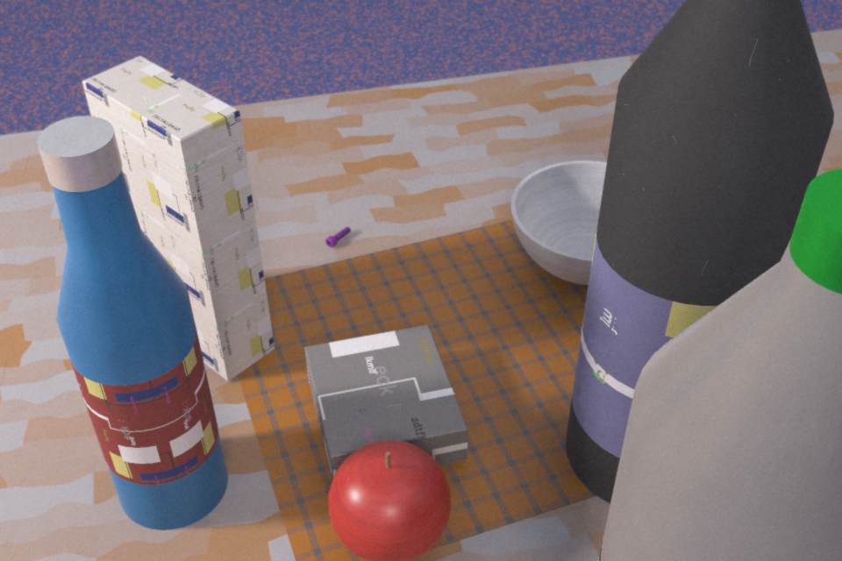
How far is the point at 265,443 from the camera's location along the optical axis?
566 mm

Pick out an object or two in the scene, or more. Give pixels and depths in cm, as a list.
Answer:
- box (192,202): 51.0 cm
- bottle (131,337): 43.1 cm

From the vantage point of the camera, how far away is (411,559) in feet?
1.60

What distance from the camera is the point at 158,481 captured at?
0.49 meters

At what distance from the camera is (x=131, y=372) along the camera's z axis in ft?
1.45

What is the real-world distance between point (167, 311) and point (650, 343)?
221 millimetres

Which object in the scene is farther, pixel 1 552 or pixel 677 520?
pixel 1 552

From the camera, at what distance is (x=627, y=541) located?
0.966 ft

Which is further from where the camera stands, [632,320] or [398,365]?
[398,365]

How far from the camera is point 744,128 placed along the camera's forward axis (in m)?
0.37

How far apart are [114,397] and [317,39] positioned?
2230 millimetres

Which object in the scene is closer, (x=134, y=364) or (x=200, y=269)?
(x=134, y=364)

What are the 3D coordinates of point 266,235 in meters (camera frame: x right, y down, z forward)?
(-0.113, -0.033, 0.712)

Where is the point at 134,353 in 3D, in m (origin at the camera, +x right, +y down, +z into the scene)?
(-0.128, 0.033, 0.436)

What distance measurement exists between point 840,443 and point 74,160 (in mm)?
293

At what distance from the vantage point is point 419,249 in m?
0.70

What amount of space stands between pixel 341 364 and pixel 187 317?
0.14 metres

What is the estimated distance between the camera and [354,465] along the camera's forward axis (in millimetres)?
488
